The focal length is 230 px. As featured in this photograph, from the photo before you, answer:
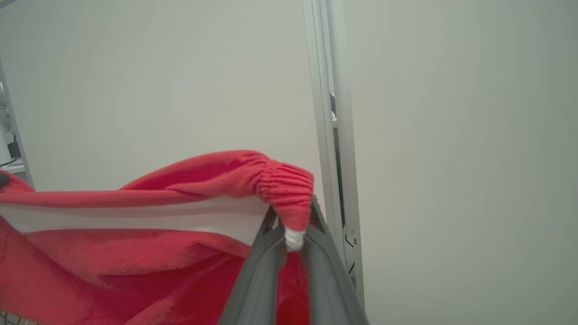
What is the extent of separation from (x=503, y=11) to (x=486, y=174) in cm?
29.0

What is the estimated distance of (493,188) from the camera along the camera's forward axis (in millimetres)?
434

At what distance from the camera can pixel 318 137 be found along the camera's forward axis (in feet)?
1.716

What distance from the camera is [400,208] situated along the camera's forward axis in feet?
1.617

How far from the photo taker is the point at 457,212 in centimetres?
45.8

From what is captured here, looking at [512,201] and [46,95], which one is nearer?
[512,201]

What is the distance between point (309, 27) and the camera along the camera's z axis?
1.627ft

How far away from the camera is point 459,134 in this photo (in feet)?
1.461

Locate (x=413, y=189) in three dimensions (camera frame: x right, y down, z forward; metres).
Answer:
(0.262, 0.057, 0.481)

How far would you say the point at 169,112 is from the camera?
24.35 inches

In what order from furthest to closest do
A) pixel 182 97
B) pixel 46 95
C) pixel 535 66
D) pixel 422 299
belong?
pixel 46 95
pixel 182 97
pixel 422 299
pixel 535 66

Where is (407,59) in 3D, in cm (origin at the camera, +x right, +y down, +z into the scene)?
(22.9, -19.9, 45.3)

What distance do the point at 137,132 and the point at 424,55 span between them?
0.726 metres

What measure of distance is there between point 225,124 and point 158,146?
0.726 ft

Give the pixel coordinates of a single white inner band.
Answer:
[131,218]

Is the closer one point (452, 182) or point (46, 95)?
point (452, 182)

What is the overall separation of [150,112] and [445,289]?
84.3 cm

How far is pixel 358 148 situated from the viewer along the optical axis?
509 millimetres
